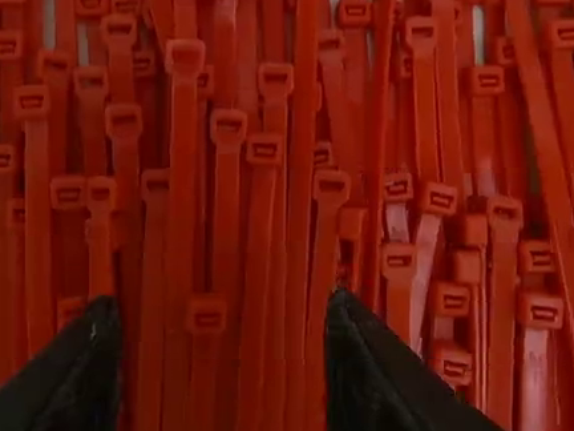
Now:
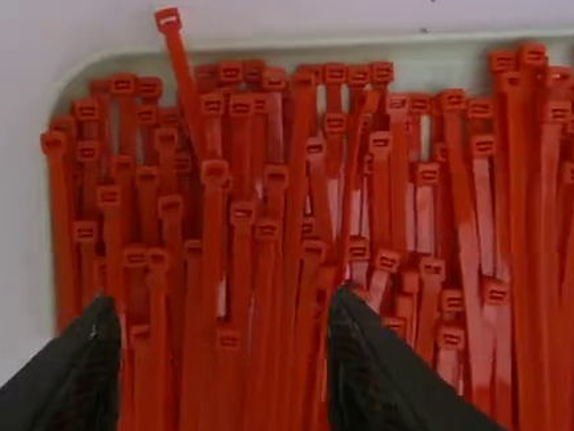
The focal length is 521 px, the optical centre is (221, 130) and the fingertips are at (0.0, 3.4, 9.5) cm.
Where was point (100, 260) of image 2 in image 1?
[18, 199]
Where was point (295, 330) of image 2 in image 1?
[308, 302]
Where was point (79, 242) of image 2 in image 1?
out of view
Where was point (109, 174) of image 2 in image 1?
[35, 75]
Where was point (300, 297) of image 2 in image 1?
[315, 253]
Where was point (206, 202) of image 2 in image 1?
[174, 101]
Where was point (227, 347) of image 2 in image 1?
[206, 329]
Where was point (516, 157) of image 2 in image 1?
out of view
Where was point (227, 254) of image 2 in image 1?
[206, 187]
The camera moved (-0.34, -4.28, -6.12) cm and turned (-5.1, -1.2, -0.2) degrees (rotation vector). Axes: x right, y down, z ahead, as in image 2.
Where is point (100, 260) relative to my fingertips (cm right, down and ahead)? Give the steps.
Same point in image 1: (18, 199)
Lens distortion: small
With the camera's turn undone = (18, 199) rotated by (5.1, 1.2, 0.2) degrees = (32, 151)
Parallax in y = 151 - 260 = -109 px
Pixels from centre = 151 - 130 = 21 px
Depth = (focal length × move down - pixels from centre × move ahead) / parallax = (521 × (-4.28) - 21 × (-6.12)) / (-109) = (-2229.88 - (-128.52)) / (-109) = -2101.36 / (-109) = 19.3 cm
Right of the camera = (x - centre x) × depth / focal length = (100 - 221) × 19.3 / 521 = -4.5 cm
Down from the camera = (y - centre y) × depth / focal length = (260 - 130) × 19.3 / 521 = 4.8 cm
Offset = (right, down, depth) - fingertips = (-4.5, 4.8, 19.3) - (0.0, 3.4, 9.5) = (-4.5, 1.4, 9.8) cm
Would the fingertips close on that exact spot? no
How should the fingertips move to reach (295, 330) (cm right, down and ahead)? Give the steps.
Same point in image 1: (308, 302)
Lens distortion: small
With the camera's turn undone = (308, 302) rotated by (5.1, 1.2, 0.2) degrees = (316, 253)
Parallax in y = 253 - 330 = -77 px
Pixels from centre = 253 - 130 = 123 px
Depth = (focal length × move down - pixels from centre × move ahead) / parallax = (521 × (-4.28) - 123 × (-6.12)) / (-77) = (-2229.88 - (-752.76)) / (-77) = -1477.12 / (-77) = 19.2 cm
Right of the camera = (x - centre x) × depth / focal length = (295 - 221) × 19.2 / 521 = 2.7 cm
Down from the camera = (y - centre y) × depth / focal length = (330 - 130) × 19.2 / 521 = 7.4 cm
Offset = (right, down, depth) - fingertips = (2.7, 7.4, 19.2) - (0.0, 3.4, 9.5) = (2.7, 4.0, 9.7) cm
Would the fingertips close on that exact spot? no
